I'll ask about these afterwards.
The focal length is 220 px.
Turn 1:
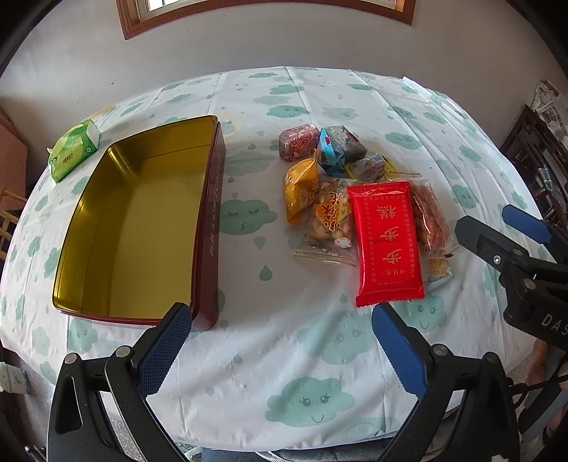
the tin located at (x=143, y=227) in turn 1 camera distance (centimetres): 21.1
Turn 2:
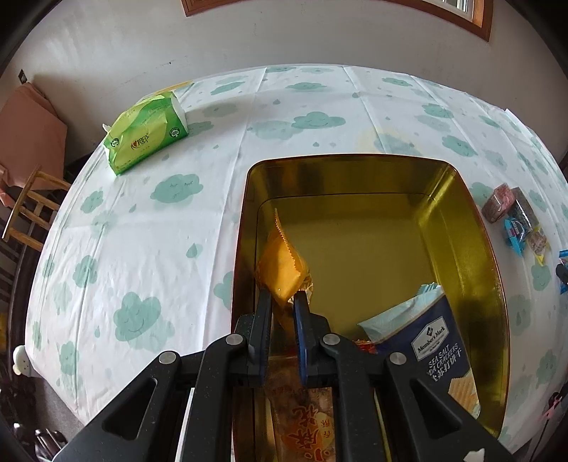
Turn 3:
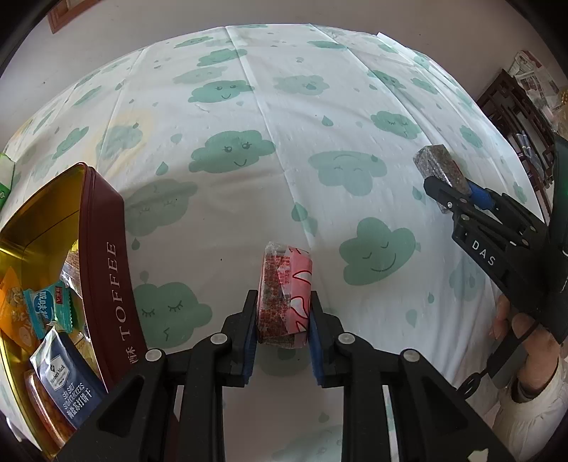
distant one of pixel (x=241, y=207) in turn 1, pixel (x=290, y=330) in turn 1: pixel (x=241, y=207) in turn 1
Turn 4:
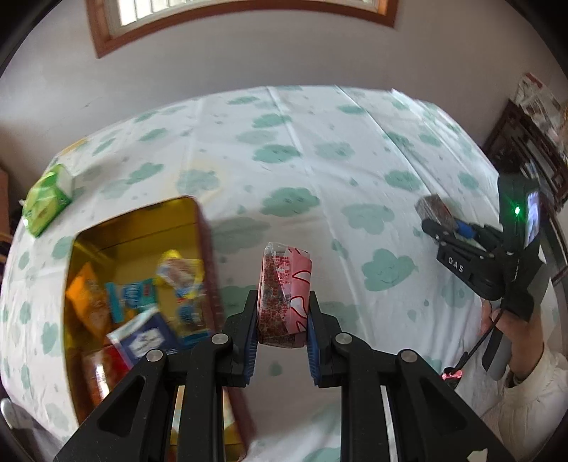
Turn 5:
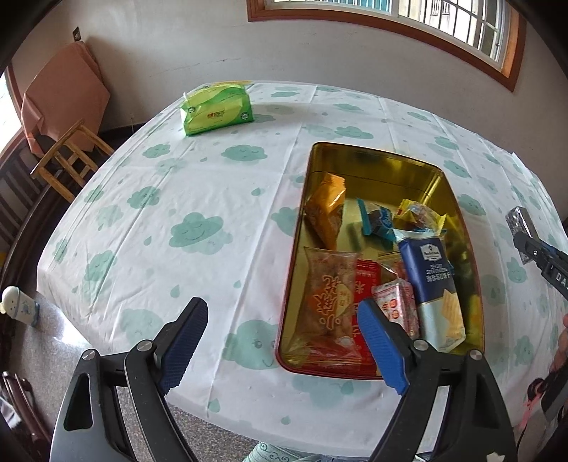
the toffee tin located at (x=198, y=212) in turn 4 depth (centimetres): 18.6
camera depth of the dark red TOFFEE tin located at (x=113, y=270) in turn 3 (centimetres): 10.3
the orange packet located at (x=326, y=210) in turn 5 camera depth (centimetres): 19.2
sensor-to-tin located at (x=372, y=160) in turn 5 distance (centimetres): 23.9
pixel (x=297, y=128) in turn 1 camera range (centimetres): 23.6
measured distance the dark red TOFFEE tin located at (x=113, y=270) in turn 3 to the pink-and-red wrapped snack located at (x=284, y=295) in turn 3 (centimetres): 10.4
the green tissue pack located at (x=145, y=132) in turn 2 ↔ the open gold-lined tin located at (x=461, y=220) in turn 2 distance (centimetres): 37.6
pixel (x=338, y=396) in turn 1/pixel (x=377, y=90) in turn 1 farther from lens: pixel (x=377, y=90) in turn 1
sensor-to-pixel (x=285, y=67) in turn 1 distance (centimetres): 43.7
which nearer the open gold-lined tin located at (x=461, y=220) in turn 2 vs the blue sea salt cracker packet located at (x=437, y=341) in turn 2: blue sea salt cracker packet
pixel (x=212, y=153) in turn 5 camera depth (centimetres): 31.3
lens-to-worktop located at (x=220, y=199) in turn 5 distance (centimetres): 25.9
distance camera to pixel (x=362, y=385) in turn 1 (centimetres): 14.0
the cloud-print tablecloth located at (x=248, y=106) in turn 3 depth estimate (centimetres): 17.7
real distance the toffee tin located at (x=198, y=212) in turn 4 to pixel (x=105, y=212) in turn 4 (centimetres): 20.1
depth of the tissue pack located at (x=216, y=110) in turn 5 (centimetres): 32.6
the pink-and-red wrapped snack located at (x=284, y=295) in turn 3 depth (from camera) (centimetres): 9.8
